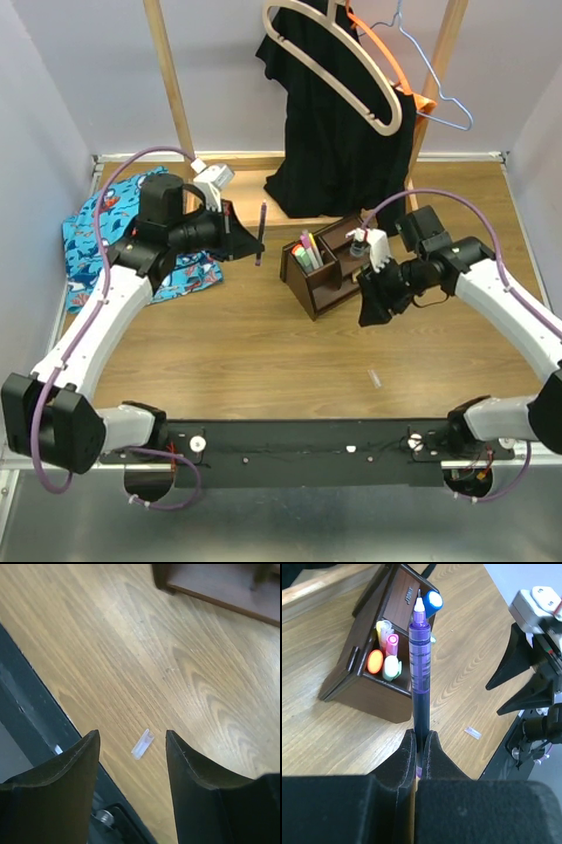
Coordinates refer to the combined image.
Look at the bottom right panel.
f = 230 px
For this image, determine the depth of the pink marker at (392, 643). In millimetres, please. Approximately 231 millimetres.
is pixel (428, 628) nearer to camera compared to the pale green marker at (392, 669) Yes.
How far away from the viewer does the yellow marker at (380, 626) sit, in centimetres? Approximately 24.2 centimetres.
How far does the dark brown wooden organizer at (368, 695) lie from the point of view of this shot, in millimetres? Approximately 308 millimetres.
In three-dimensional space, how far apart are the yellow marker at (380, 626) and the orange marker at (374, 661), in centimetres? Approximately 3.7 centimetres.
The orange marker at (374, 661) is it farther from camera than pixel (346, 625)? No.
